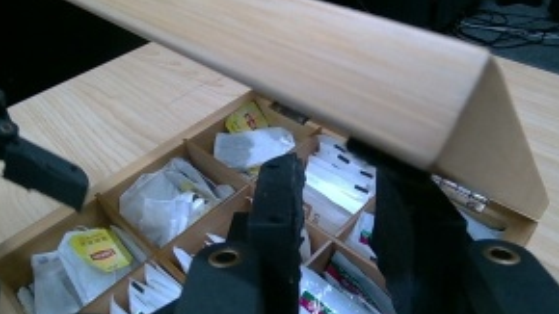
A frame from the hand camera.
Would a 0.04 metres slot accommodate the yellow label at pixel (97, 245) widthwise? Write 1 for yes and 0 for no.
1

